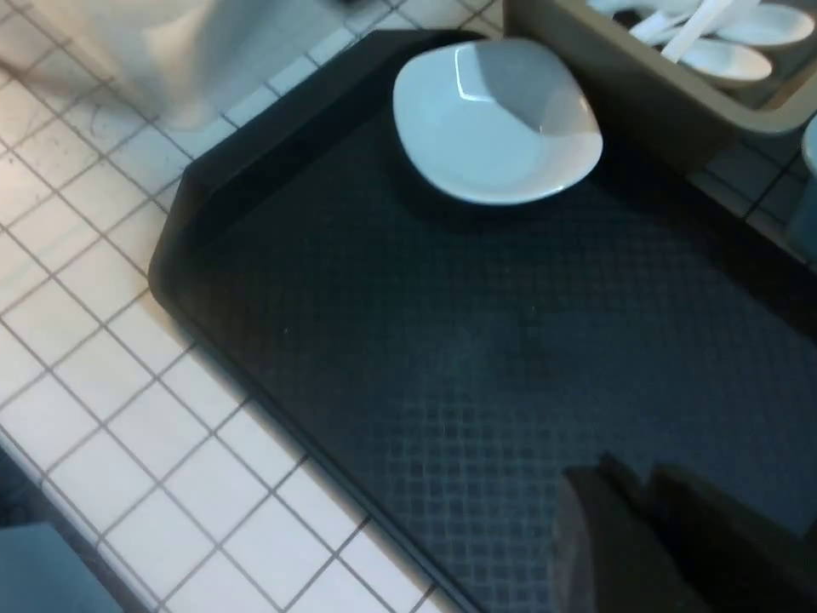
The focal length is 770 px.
Q1. I'm about to grab the small white plate at <494, 120>. How wide is it? Tell me briefly.
A1. The small white plate at <494, 120> has a width of 0.122m.

